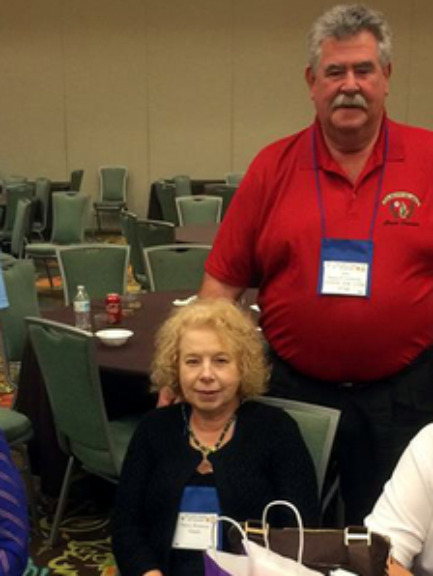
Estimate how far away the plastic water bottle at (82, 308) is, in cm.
423.0
